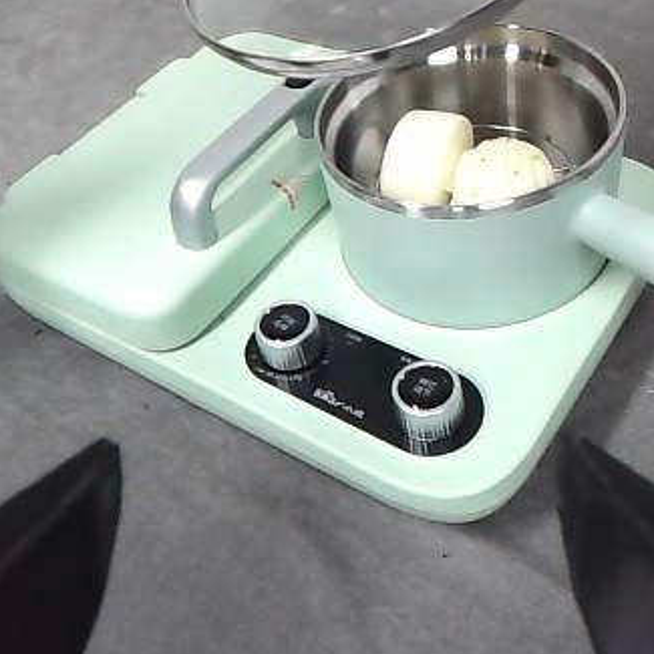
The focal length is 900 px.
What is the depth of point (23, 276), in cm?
53.1
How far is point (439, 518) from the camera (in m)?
0.42
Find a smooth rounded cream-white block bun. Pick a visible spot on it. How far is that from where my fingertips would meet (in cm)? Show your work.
Where the fingertips would meet: pixel (341, 466), depth ≈ 12.3 cm
Smooth rounded cream-white block bun: pixel (427, 141), depth ≈ 47.3 cm
Forward = object depth − fingertip depth = 47.3 − 12.3 = 35.0 cm
Right of the fingertips ≈ 4.8 cm
Down from the fingertips ≈ -8.6 cm
Straight-line distance = √(forward² + right² + down²) = √(35.0² + 4.8² + (-8.6)²) = 36.4 cm
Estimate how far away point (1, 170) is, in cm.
74.2
